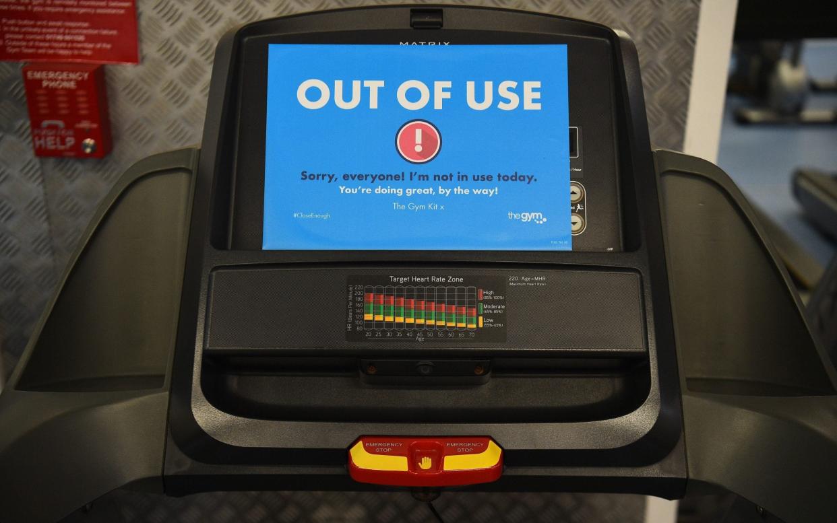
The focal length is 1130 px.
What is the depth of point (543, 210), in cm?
113.3
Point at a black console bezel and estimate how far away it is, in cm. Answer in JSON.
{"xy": [525, 445], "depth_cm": 106.8}
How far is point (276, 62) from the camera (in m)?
1.159
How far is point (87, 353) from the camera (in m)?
1.191
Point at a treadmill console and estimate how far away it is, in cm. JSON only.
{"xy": [425, 241], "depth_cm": 112.9}
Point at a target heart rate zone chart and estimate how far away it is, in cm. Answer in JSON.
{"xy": [427, 312], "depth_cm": 110.0}
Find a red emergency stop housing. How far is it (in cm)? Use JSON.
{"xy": [424, 461], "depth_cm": 105.9}
